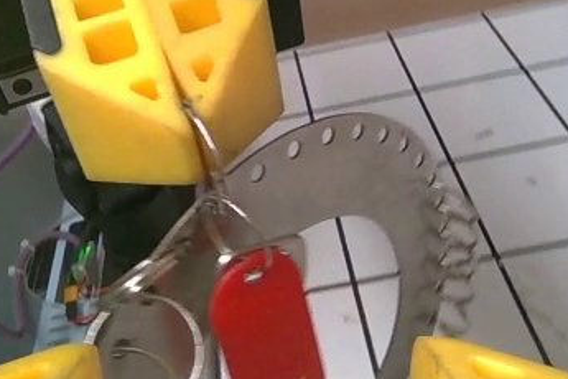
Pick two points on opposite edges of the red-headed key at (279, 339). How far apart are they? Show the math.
Real span ≈ 1.9 cm
Edge pixels: (224, 354), (314, 331)
Span in the image = √((314 − 224)² + (354 − 331)²) = 93 px
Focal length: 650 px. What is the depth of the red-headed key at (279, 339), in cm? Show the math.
Depth = focal length × real span ÷ span in the image = 650 × 1.9 ÷ 93 = 13.3 cm
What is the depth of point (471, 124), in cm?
55.4
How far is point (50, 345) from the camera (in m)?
0.465
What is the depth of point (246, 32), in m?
0.133
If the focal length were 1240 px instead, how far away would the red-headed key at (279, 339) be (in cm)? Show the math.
Depth = focal length × real span ÷ span in the image = 1240 × 1.9 ÷ 93 = 25.3 cm
